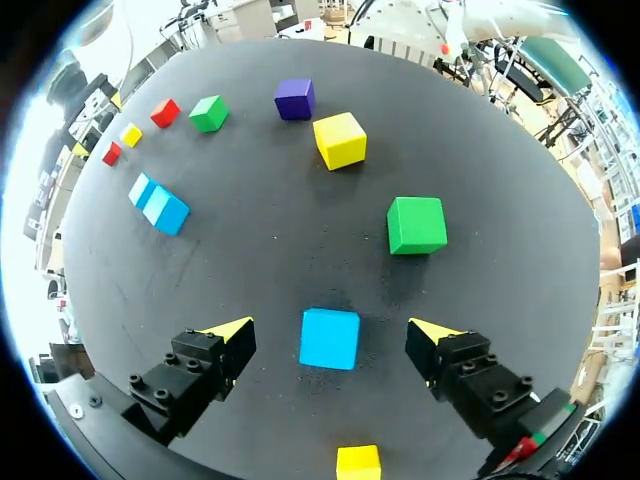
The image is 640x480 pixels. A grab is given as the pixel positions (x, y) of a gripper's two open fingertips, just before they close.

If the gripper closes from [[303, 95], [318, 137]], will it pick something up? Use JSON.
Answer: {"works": false, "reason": "finger_hits_object"}

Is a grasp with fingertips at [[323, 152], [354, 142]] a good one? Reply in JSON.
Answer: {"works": false, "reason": "too_narrow"}

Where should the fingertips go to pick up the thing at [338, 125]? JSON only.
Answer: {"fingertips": [[308, 157], [369, 138]]}

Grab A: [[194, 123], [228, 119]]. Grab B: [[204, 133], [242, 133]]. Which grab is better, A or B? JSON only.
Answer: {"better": "A", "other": "finger_hits_object"}

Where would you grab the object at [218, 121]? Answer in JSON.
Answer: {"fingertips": [[198, 139], [225, 101]]}

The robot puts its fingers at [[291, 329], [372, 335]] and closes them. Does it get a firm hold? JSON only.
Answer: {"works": true}

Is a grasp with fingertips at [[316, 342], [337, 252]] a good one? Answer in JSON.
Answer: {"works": false, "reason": "finger_hits_object"}

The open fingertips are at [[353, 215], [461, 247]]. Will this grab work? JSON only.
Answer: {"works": true}

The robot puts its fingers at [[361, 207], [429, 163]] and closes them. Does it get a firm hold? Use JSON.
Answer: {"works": false, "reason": "slips"}

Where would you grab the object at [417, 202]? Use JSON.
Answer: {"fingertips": [[384, 179], [434, 288]]}

